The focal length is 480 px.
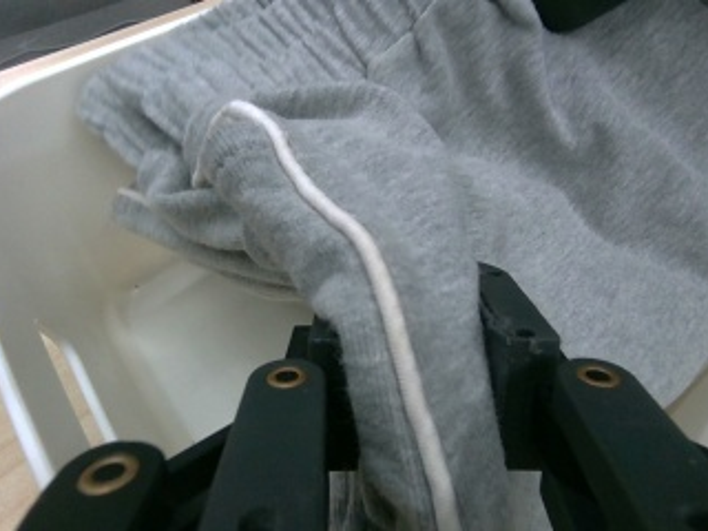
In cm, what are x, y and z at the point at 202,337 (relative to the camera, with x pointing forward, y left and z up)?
(20.8, 6.4, -3.1)

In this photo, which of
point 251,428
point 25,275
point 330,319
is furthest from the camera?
point 25,275

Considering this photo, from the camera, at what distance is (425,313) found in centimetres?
8.1

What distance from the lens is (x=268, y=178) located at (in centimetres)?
9.4

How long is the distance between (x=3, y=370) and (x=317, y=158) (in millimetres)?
78

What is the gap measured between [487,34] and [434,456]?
0.147 m

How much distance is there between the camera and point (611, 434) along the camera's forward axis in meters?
0.057

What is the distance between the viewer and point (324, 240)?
0.085 meters

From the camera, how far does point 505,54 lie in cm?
16.4

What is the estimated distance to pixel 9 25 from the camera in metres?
1.545

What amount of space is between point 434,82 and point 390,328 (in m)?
0.119

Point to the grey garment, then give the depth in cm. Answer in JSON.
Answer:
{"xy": [408, 332], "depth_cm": 7.8}

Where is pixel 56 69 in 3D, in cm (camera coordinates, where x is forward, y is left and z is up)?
(15.4, 9.3, 6.2)

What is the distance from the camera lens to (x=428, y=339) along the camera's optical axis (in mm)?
79

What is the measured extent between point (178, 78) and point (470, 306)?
0.355 feet

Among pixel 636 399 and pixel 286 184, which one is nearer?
pixel 636 399

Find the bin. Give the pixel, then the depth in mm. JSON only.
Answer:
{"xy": [5, 288], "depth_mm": 125}

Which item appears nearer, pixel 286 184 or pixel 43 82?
pixel 286 184

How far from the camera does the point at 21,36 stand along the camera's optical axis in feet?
4.973
